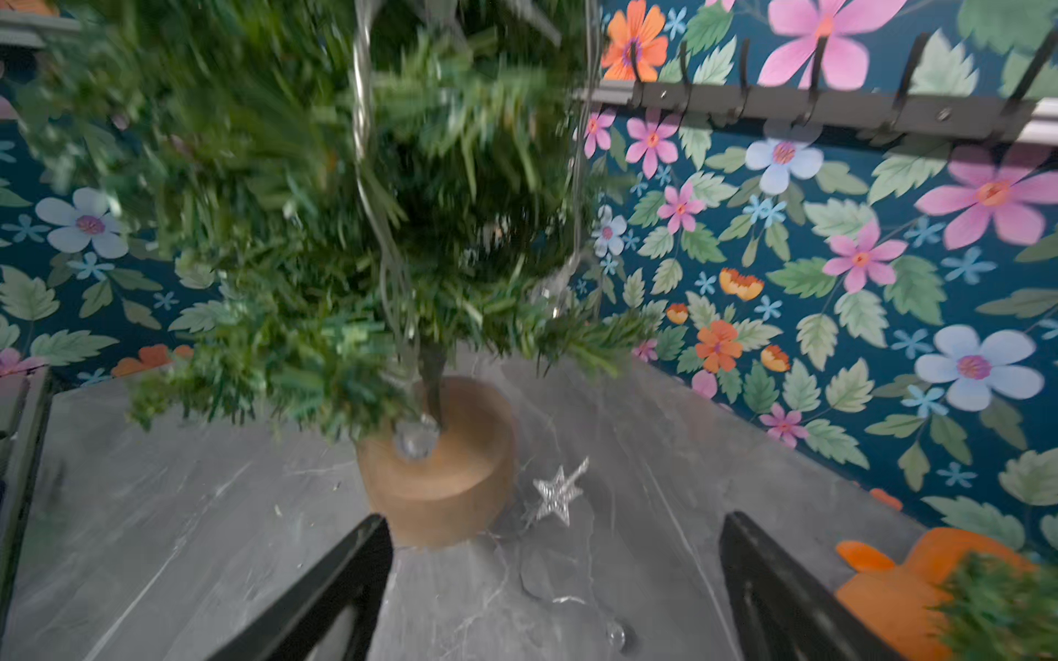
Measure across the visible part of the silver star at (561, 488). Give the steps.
Physical size ≈ 5.7 cm
Endpoints: (534, 483), (582, 493)
Apparent size = √((582 − 534)² + (493 − 483)²) = 49 px
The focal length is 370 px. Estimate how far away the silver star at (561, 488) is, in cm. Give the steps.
Distance from the camera = focal length × physical size / apparent size = 370 × 5.7 / 49 = 43.0 cm
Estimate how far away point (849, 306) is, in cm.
45.2
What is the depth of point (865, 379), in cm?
45.8
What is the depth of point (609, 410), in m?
0.560
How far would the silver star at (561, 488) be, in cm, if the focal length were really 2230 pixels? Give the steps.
Distance from the camera = focal length × physical size / apparent size = 2230 × 5.7 / 49 = 259.4 cm
